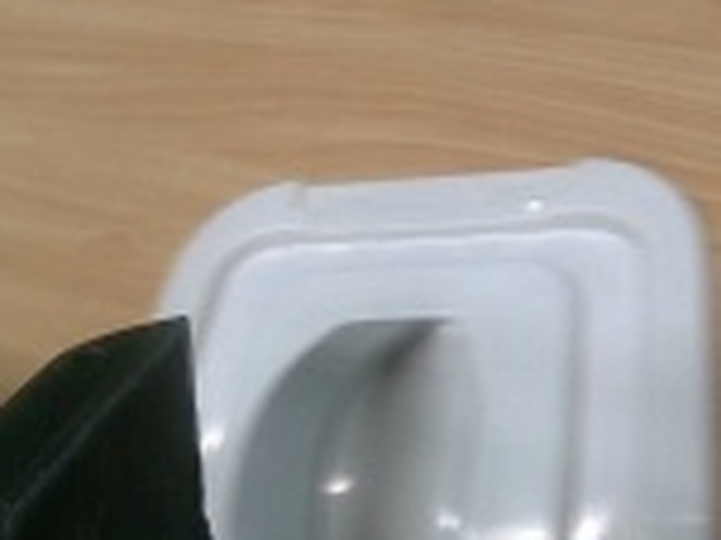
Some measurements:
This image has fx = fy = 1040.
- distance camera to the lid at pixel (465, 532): 26.3 centimetres
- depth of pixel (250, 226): 35.7 centimetres
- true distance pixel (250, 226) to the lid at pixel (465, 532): 14.0 centimetres
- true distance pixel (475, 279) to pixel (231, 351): 7.9 centimetres
